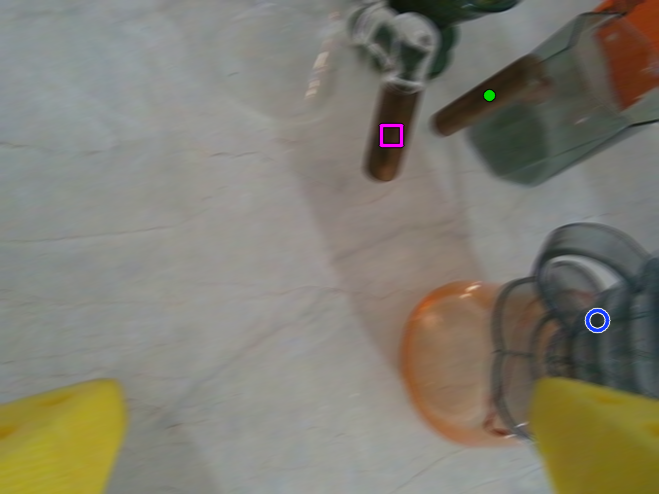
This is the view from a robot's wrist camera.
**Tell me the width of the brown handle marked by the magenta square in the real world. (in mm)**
22 millimeters

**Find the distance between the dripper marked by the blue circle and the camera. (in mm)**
137 millimeters

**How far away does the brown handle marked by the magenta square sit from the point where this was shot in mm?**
222 millimeters

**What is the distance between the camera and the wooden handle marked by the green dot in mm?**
248 millimeters

